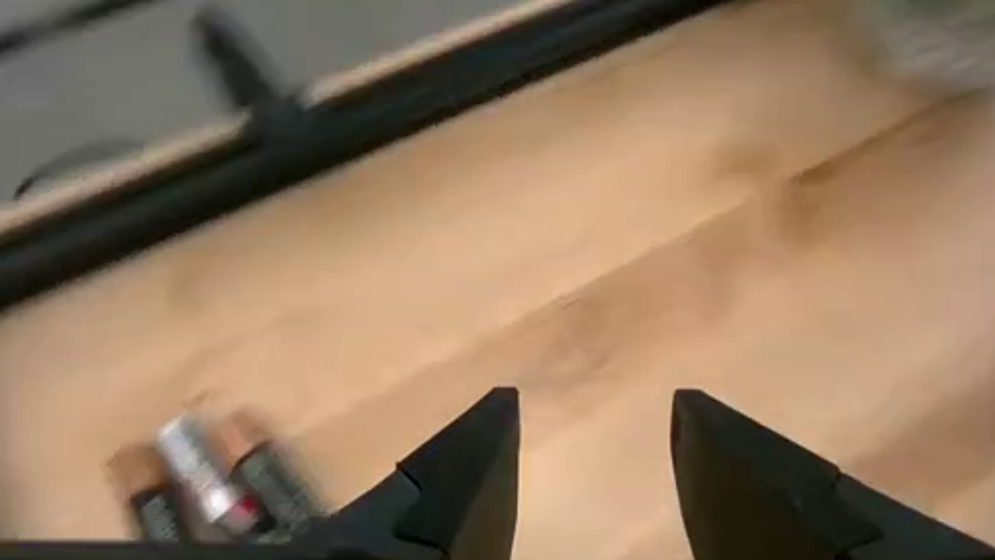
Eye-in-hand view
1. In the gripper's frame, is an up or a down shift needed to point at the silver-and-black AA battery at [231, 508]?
down
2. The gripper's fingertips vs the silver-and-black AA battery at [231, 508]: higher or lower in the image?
Higher.
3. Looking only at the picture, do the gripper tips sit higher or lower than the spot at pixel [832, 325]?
Lower.
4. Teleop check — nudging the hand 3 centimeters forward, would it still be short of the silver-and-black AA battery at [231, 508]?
Yes.
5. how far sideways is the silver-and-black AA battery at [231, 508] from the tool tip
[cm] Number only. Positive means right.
-10.3
